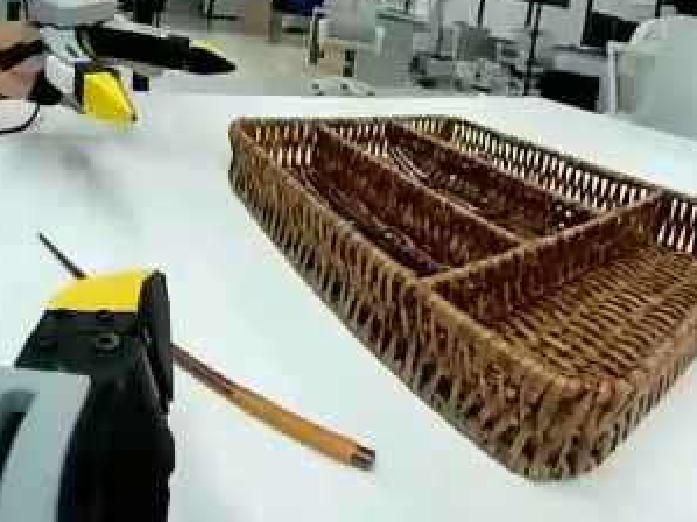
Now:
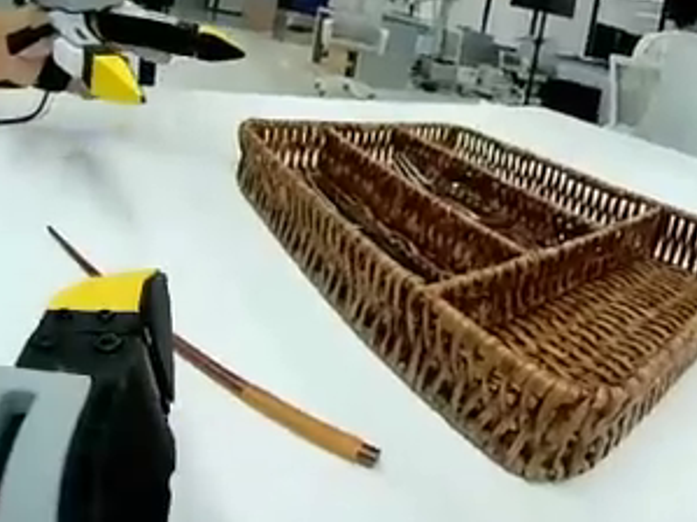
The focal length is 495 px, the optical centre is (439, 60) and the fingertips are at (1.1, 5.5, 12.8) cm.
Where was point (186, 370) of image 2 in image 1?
[179, 372]
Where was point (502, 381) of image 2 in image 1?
[500, 375]
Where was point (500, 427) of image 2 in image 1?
[500, 424]
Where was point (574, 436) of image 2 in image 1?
[578, 432]
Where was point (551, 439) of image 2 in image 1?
[554, 435]
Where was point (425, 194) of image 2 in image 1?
[419, 187]
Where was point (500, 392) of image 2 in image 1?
[498, 387]
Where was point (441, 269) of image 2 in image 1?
[438, 262]
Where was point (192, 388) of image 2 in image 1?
[186, 389]
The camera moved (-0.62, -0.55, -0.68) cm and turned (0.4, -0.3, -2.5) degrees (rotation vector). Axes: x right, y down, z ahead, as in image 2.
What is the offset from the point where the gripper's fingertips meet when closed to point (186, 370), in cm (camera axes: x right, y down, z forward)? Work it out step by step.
Match in image 1: (179, 372)
Lens distortion: too large to triangulate
Depth by eye ≈ 16.2 cm
Right of the camera ≈ -10.9 cm
Down from the camera ≈ 13.5 cm
Offset = (right, down, depth) - fingertips = (-10.9, 13.5, 16.2) - (1.1, 5.5, 12.8) = (-12.0, 8.0, 3.4) cm
If I closed now, would that point be between the fingertips? no
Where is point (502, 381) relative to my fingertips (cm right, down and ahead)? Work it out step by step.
Match in image 1: (500, 375)
Lens distortion: too large to triangulate
Depth by eye ≈ 15.2 cm
Right of the camera ≈ 2.3 cm
Down from the camera ≈ 11.7 cm
Offset = (right, down, depth) - fingertips = (2.3, 11.7, 15.2) - (1.1, 5.5, 12.8) = (1.2, 6.2, 2.4) cm
If I closed now, would that point be between the fingertips? no
